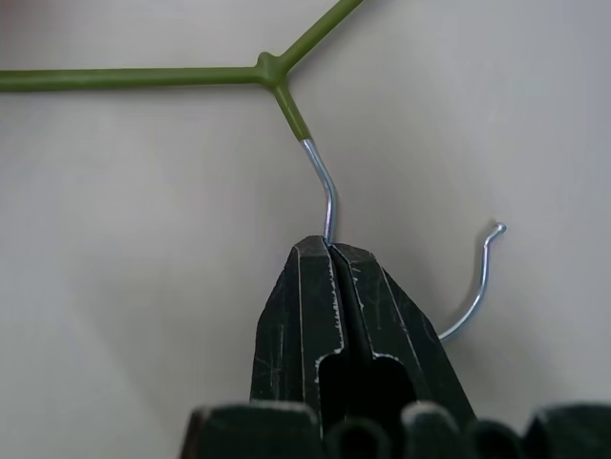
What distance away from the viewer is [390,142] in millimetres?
106

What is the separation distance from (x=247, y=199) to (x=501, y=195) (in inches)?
2.88

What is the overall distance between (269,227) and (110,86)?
0.178 ft

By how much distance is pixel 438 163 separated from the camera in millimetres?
108

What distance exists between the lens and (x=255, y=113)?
103mm

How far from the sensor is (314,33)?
100mm

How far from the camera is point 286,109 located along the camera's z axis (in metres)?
0.102

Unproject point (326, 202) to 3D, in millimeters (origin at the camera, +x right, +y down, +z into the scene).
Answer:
(7, -7, 106)

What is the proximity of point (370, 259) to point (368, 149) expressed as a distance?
4.1cm

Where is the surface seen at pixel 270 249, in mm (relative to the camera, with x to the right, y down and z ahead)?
(-9, 6, 105)

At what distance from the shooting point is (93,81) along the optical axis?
94 mm

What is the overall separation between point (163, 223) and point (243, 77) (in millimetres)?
44

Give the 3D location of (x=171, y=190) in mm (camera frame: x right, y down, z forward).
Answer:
(-35, -10, 101)

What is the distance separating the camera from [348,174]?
0.105 m

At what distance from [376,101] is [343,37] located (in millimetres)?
19

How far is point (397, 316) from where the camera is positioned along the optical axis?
6.5 cm

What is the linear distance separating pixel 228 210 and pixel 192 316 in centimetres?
3.0

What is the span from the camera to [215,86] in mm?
101
